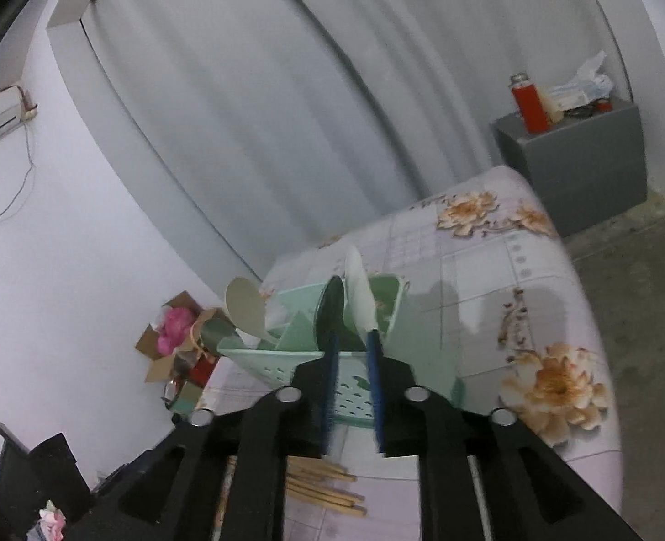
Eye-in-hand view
closer one? the pale spoon at (249, 309) / the point at (501, 86)
1. the point at (501, 86)
2. the pale spoon at (249, 309)
Answer:
2
For this photo, is the point at (362, 499) or the point at (447, 154) closer to the camera?
1. the point at (362, 499)
2. the point at (447, 154)
Answer:
1
Could you estimate how far the point at (591, 243) is from the camera?
1. 3210 mm
2. 1892 mm
3. 1115 mm
4. 657 mm
Answer:
4
Is the point at (131, 175) less than 500 mm away from where the picture was taken?
1. No
2. Yes
Answer:
1
Please report the distance between the lens and the point at (340, 448).
1. 105 mm
2. 260 mm
3. 409 mm
4. 166 mm
Answer:
2
